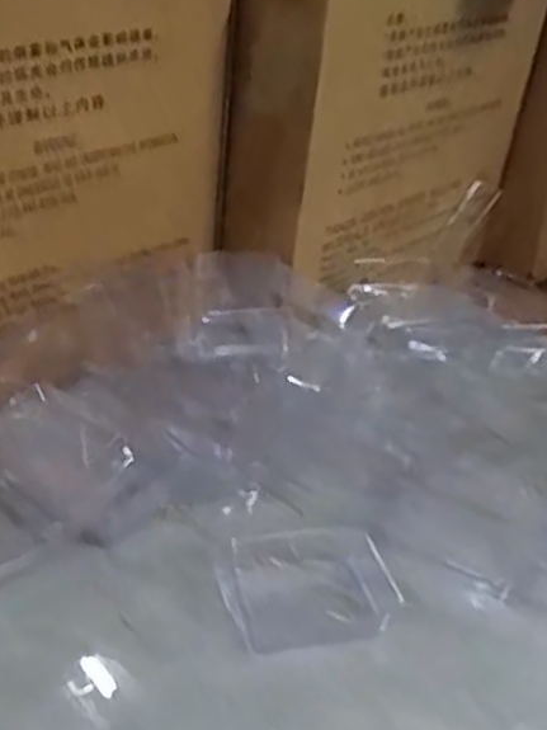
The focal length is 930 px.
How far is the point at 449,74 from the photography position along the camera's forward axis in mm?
692

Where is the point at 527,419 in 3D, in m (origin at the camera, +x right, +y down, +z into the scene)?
(0.169, 0.036, 0.644)

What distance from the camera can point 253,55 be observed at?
23.98 inches

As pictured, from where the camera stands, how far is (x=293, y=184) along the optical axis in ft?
2.030

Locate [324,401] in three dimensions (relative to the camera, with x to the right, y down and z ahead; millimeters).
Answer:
(30, 22, 562)

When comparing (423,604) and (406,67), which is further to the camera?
(406,67)

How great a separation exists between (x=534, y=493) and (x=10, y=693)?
0.325 m

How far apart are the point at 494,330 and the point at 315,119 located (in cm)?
23.3

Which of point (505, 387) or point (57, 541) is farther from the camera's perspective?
point (505, 387)

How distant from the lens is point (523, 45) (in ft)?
2.472

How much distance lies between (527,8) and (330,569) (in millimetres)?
476

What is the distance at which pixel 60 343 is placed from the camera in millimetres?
603

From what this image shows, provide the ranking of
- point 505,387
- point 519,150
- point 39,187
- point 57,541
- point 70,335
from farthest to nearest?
1. point 519,150
2. point 505,387
3. point 70,335
4. point 39,187
5. point 57,541

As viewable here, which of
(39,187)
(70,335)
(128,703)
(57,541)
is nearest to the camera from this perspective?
(128,703)

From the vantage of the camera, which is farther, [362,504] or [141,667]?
[362,504]

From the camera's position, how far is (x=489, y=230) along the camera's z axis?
83.3 cm

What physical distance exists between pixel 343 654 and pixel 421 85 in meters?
0.409

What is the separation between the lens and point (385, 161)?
26.81 inches

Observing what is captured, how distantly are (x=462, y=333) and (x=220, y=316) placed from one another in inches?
8.79

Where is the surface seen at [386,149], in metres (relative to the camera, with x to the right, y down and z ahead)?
(0.080, -0.155, 0.677)

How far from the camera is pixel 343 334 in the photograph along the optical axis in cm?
60.2

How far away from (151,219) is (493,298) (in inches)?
12.23

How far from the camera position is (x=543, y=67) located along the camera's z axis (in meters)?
0.773
